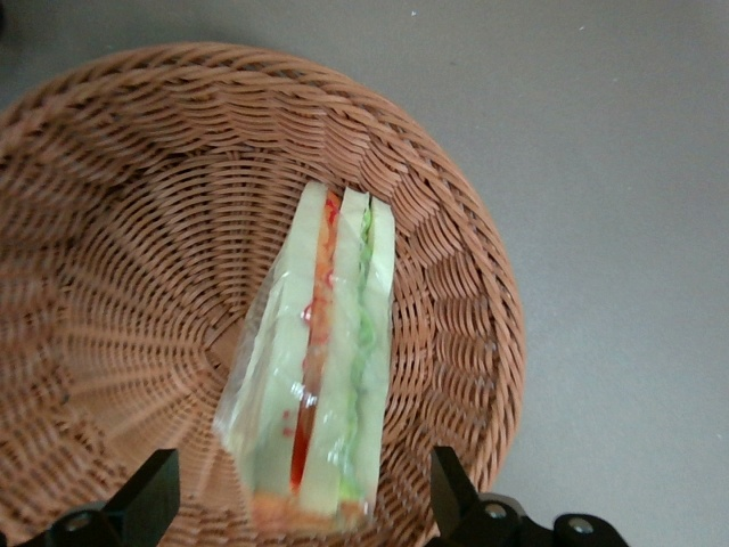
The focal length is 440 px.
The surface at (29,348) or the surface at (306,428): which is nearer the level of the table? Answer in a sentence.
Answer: It's the surface at (29,348).
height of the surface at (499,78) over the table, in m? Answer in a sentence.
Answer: It's 0.000 m up.
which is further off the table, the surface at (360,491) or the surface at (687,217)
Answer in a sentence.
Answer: It's the surface at (360,491).
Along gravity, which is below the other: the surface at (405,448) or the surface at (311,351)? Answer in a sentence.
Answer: It's the surface at (405,448).
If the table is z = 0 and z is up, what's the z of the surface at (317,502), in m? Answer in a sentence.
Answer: It's 0.132 m up.
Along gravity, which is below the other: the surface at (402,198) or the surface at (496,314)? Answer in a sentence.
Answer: The surface at (402,198) is lower.
